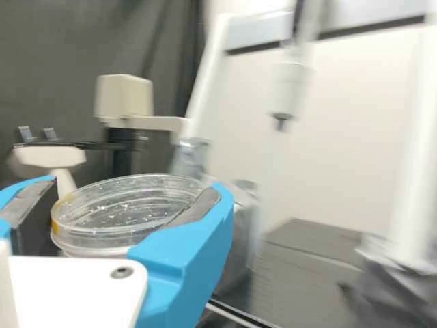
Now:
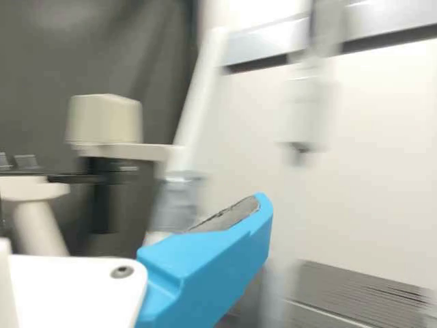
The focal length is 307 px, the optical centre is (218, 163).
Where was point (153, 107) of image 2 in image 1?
[161, 84]
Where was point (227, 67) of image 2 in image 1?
[228, 51]
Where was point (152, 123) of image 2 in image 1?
[160, 100]
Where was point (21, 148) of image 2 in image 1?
[41, 121]
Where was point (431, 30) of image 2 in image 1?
[390, 24]
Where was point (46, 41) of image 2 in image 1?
[63, 20]
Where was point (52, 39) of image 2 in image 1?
[68, 18]
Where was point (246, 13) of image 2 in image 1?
out of view
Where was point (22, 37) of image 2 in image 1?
[40, 17]
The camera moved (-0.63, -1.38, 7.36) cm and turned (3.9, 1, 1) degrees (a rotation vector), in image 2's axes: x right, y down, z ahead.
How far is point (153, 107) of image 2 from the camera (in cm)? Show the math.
In image 1: (161, 84)
Lens distortion: small
Corrected for the turn = (161, 84) rotated by (-3.9, -1, -1) degrees = (155, 107)
Shift in x = 155 - 153 = 2 px, too small to triangulate
Depth by eye: about 109.9 cm
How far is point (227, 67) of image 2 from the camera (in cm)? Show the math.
In image 1: (228, 51)
Lens distortion: small
Corrected for the turn = (228, 51) rotated by (-3.9, -1, -1) degrees = (221, 74)
Shift in y = 74 - 67 = 7 px, too small to triangulate
Depth by eye: about 37.5 cm
